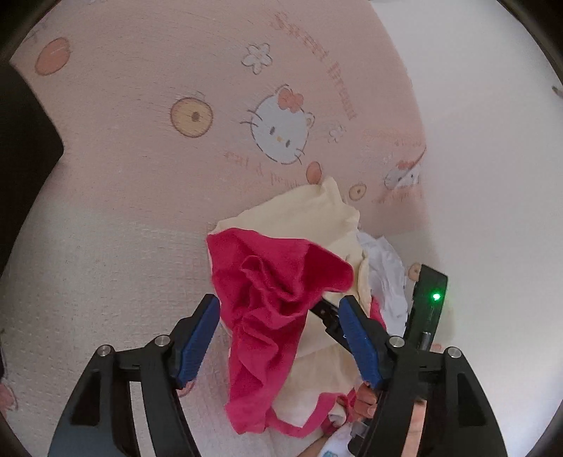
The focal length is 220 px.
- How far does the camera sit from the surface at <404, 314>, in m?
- Around 0.543 m.
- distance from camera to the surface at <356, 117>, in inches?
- Around 17.9 in.
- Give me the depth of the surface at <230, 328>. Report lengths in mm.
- Around 204 mm.
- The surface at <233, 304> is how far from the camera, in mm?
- Around 208 mm.
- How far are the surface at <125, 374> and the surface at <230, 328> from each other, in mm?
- Around 153 mm.
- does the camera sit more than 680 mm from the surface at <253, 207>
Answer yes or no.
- No.
